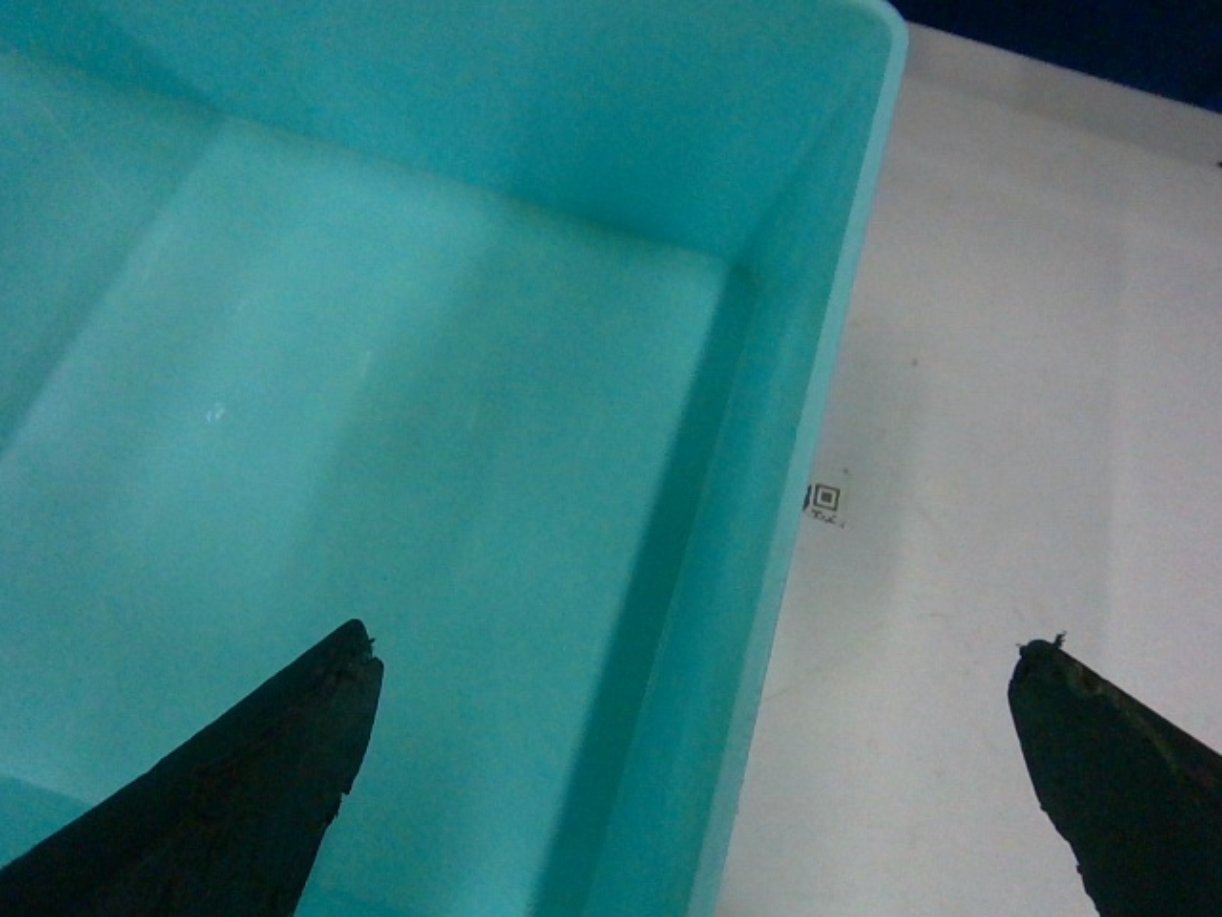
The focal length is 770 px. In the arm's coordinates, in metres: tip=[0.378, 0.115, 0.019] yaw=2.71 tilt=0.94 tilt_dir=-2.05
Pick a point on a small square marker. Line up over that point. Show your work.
Small square marker: pixel (825, 505)
Spot straight below the gripper: (629, 736)
Offset right in the picture ~ 0.064 m
Offset up in the picture ~ 0.074 m
Picture right, in the arm's axes = (cos(yaw), sin(yaw)) = (cos(2.71), sin(2.71)) = (-0.908, 0.418)
Picture up, in the arm's axes = (-sin(yaw), cos(yaw)) = (-0.418, -0.908)
Move = offset right * picture right + offset up * picture up = 0.064 * (-0.908, 0.418) + 0.074 * (-0.418, -0.908) = (-0.089, -0.040) m
Goal = tip + move = (0.378, 0.115) + (-0.089, -0.040) = (0.289, 0.075) m
Distance to move = sqrt((-0.089)**2 + (-0.040)**2) = 0.098 m
Lined up already (within 0.02 m)? 0.098 >= 0.02, so no
